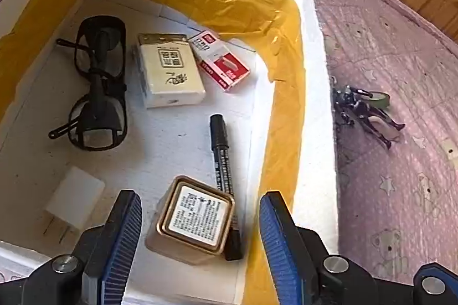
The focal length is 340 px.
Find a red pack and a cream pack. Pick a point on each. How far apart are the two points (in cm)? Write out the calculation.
Red pack: pixel (219, 66), depth ≈ 35.2 cm
Cream pack: pixel (169, 68), depth ≈ 31.4 cm
Offset across the image ≈ 4.9 cm
Depth offset = 35.2 - 31.4 = 3.8 cm
Straight-line distance = √(offset across the image² + depth offset²) = √(4.9² + 3.8²) = 6.2 cm
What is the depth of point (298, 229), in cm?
9.5
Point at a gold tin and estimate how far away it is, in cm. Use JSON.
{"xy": [194, 218], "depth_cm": 22.0}
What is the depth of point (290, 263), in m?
0.082
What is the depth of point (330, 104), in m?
0.211
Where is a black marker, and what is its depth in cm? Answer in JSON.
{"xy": [225, 163], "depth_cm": 29.4}
